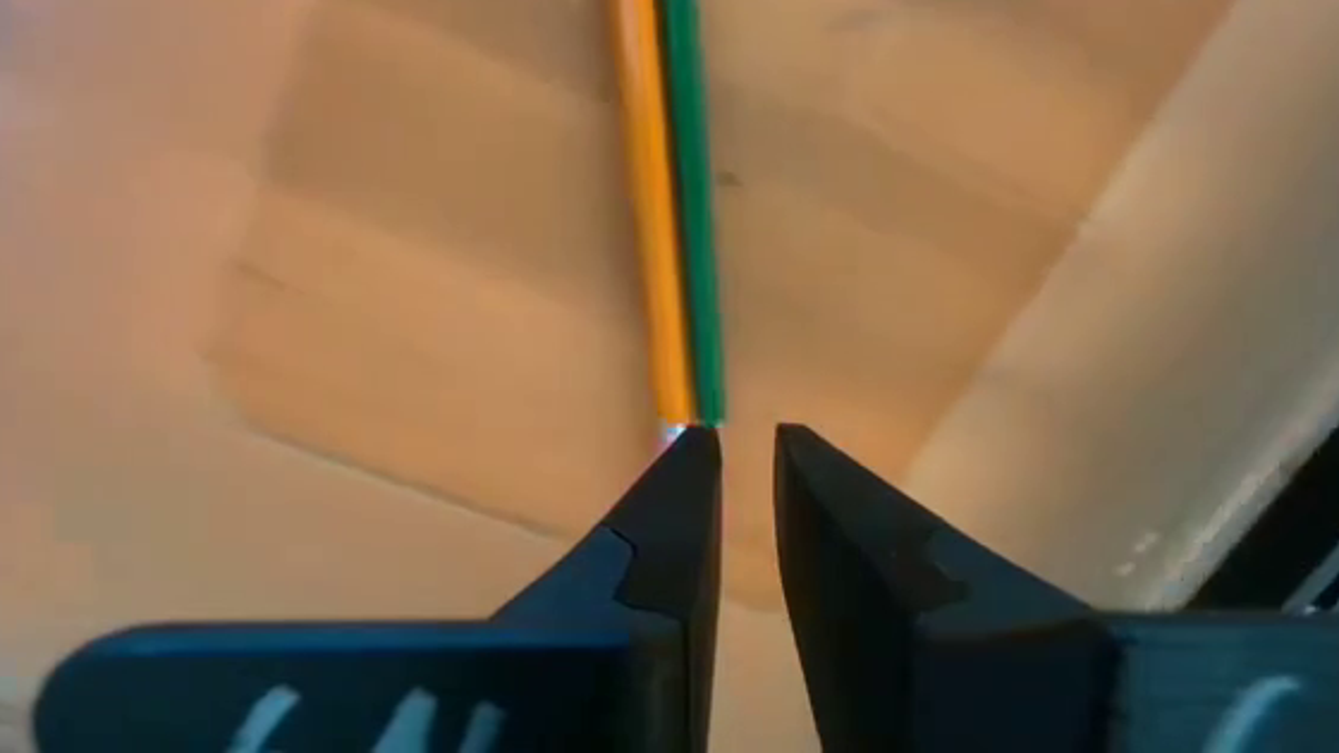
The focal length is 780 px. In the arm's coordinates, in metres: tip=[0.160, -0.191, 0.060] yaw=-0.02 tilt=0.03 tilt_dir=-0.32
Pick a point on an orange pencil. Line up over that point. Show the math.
Orange pencil: at (642, 156)
Where the gripper would land: (721, 298)
Error right in the image ≈ -0.017 m
Error up in the image ≈ 0.032 m
Image right, in the arm's axes = (cos(yaw), sin(yaw)) = (cos(-0.02), sin(-0.02)) = (1.000, -0.020)
Image up, in the arm's axes = (-sin(yaw), cos(yaw)) = (0.020, 1.000)
Move = error right × image right + error up × image up = -0.017 × (1.000, -0.020) + 0.032 × (0.020, 1.000) = (-0.016, 0.032) m
Target = tip + move = (0.160, -0.191) + (-0.016, 0.032) = (0.144, -0.159) m
Distance to move = √((-0.016)² + 0.032²) = 0.036 m
Already lined up (within 0.02 m)? 0.036 ≥ 0.02, so no
